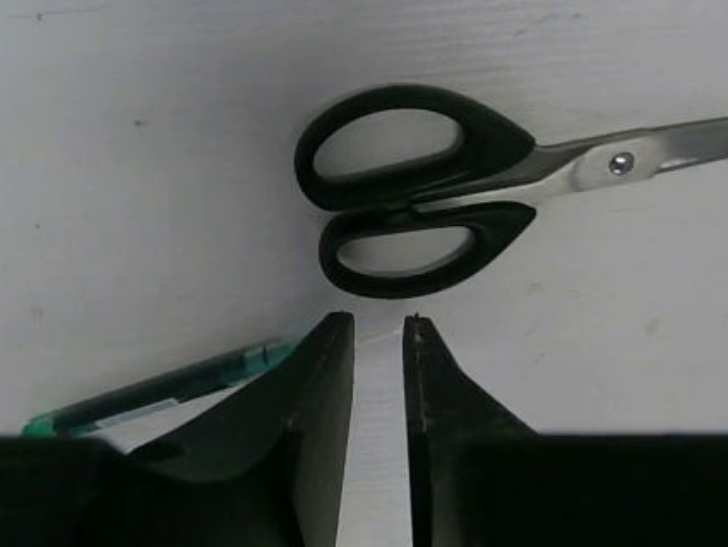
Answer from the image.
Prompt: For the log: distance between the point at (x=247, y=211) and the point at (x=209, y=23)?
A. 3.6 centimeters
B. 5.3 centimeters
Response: B.

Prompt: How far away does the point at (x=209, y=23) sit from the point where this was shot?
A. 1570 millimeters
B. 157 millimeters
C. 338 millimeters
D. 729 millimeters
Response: B.

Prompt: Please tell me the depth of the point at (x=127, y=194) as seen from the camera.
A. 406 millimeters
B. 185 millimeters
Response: B.

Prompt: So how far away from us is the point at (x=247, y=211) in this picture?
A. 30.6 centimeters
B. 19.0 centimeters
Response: B.

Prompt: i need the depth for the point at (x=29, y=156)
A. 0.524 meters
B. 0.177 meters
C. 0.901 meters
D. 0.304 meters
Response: B.

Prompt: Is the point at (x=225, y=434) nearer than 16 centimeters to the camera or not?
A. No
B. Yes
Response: B.

